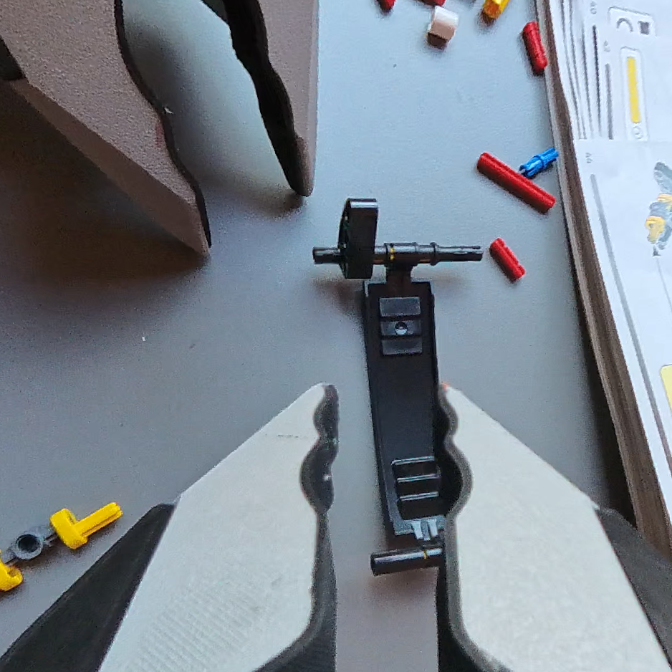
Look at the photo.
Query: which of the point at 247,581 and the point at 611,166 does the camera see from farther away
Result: the point at 611,166
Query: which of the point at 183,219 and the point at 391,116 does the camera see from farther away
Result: the point at 391,116
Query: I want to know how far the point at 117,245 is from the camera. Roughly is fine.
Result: approx. 0.19 m
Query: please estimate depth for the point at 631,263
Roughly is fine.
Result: approx. 0.20 m
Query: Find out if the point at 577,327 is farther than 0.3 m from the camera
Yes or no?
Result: no
